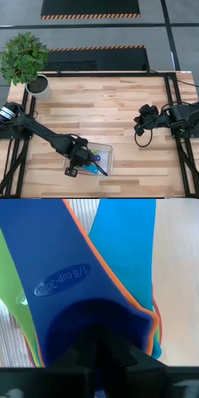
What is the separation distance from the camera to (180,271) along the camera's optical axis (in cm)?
18.1

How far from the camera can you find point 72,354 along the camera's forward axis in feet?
0.215

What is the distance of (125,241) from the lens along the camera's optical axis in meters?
0.104

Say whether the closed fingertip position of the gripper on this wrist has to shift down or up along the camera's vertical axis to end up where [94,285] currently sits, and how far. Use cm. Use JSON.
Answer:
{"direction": "up", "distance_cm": 2.7}

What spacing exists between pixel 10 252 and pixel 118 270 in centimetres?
5.9

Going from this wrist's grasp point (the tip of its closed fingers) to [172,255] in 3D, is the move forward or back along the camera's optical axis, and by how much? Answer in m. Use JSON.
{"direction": "forward", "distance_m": 0.068}

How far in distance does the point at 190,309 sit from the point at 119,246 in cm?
12.3

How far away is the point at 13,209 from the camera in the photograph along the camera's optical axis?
86 millimetres

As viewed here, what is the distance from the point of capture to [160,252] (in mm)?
174

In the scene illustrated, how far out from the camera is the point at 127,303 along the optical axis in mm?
92

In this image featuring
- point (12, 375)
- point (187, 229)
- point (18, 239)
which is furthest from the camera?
point (187, 229)

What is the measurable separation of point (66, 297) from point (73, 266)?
1.6 cm

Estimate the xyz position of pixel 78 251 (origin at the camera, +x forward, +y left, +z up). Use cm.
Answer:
(8.9, 1.1, 2.3)

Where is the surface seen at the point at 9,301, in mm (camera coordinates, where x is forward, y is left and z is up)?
(95, 51, -1)

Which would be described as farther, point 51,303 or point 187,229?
point 187,229

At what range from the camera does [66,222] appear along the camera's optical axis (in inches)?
3.53

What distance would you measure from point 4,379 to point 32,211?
0.082 meters

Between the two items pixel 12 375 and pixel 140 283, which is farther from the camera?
pixel 140 283

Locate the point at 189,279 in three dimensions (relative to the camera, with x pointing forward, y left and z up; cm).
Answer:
(18.5, -8.7, 1.8)

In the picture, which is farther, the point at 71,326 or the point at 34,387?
the point at 71,326

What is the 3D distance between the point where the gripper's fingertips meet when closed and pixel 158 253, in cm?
10.6

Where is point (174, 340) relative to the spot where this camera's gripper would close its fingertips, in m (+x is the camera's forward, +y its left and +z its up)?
(0.079, -0.078, -0.022)

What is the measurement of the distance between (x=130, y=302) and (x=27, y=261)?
56mm

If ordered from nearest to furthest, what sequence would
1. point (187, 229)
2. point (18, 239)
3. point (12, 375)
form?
point (12, 375) → point (18, 239) → point (187, 229)

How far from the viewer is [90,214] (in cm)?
15.5

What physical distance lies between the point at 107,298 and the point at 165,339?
0.121m

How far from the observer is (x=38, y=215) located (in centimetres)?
8.7
